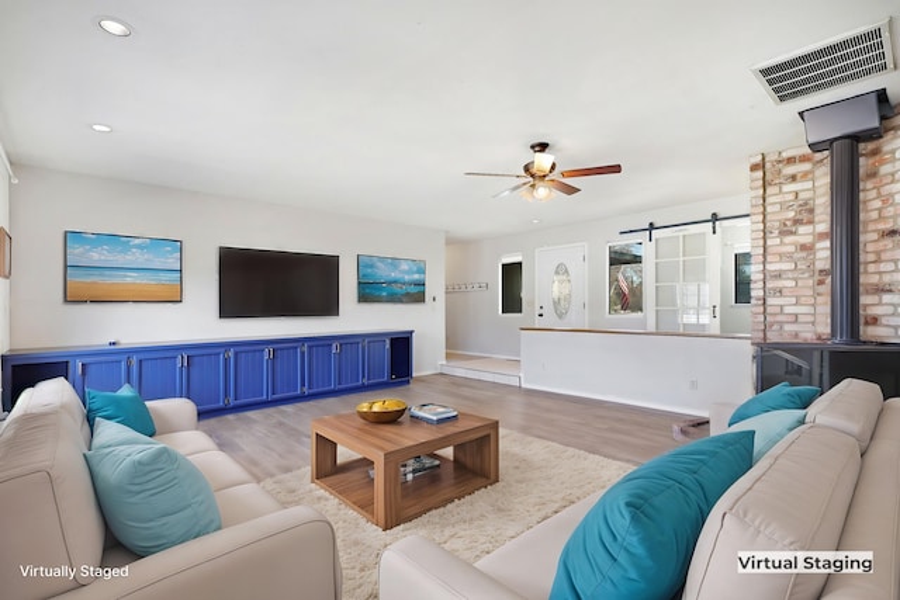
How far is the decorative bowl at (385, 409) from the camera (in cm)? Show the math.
Endpoints: (356, 411), (405, 411)
Actual size ≈ 31.4 cm
Size in pixels = 405 - 356 = 49 px
Focal length ≈ 430 px
Distance = focal length * actual size / size in pixels = 430 * 31.4 / 49 = 275.6 cm
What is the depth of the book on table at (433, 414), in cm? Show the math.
Endpoints: (408, 409), (458, 416)
Actual size ≈ 32.6 cm
Size in pixels = sqrt((458 - 408)^2 + (416 - 409)^2) = 50 px
Distance = focal length * actual size / size in pixels = 430 * 32.6 / 50 = 280.4 cm
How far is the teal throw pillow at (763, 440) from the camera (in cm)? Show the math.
Endpoints: (753, 453), (807, 411)
Actual size ≈ 22.3 cm
Size in pixels = sqrt((807 - 753)^2 + (453 - 411)^2) = 68 px
Distance = focal length * actual size / size in pixels = 430 * 22.3 / 68 = 141.0 cm
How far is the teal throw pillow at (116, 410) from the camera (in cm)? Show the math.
Endpoints: (85, 405), (151, 414)
Actual size ≈ 33.1 cm
Size in pixels = sqrt((151 - 85)^2 + (414 - 405)^2) = 67 px
Distance = focal length * actual size / size in pixels = 430 * 33.1 / 67 = 212.4 cm
